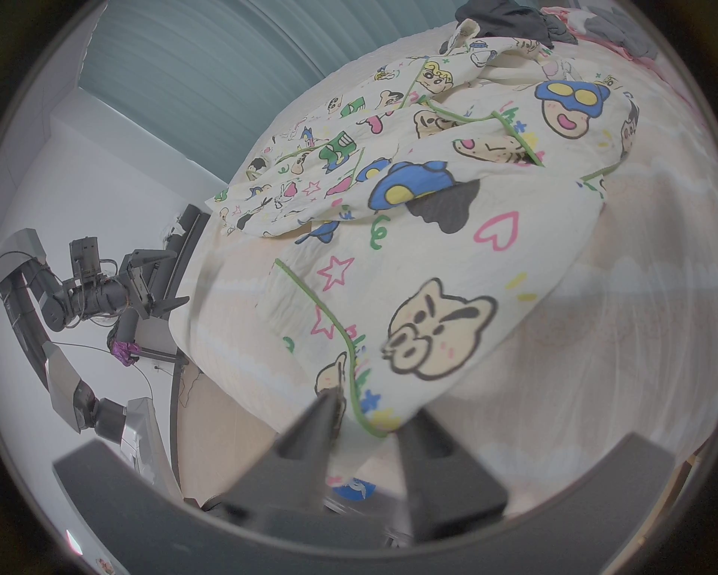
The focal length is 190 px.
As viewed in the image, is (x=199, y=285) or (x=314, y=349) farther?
(x=199, y=285)

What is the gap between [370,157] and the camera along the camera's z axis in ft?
0.501

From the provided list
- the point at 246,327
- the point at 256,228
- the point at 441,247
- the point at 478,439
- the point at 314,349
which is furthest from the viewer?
the point at 256,228

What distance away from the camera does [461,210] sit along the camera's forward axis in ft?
0.287

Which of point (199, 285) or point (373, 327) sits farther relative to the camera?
point (199, 285)

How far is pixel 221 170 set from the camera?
5.709ft

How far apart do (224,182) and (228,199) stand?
7.922 feet

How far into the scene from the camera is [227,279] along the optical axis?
246 millimetres

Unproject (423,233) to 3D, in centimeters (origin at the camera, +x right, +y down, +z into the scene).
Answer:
(3.5, -3.0, 10.2)

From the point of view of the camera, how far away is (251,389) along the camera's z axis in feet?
0.496

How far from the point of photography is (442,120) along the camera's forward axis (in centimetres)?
11.2

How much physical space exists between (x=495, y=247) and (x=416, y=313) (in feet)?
0.154

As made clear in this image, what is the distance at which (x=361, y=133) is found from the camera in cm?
16.4

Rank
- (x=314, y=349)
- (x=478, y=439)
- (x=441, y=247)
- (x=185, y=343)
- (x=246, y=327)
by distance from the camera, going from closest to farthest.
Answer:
(x=478, y=439)
(x=441, y=247)
(x=314, y=349)
(x=246, y=327)
(x=185, y=343)

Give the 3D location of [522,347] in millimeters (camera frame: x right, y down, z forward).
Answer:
(66, 24, 62)

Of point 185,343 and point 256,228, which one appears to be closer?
point 256,228

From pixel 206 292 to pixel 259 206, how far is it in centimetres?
18.2

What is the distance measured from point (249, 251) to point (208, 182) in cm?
249.9

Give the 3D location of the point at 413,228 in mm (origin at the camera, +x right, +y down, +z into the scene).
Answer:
(31, -34, 106)

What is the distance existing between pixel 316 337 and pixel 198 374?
1.902 m

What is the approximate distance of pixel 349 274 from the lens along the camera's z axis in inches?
4.80

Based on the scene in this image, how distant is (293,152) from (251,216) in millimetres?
155

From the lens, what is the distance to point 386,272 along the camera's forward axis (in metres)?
0.108
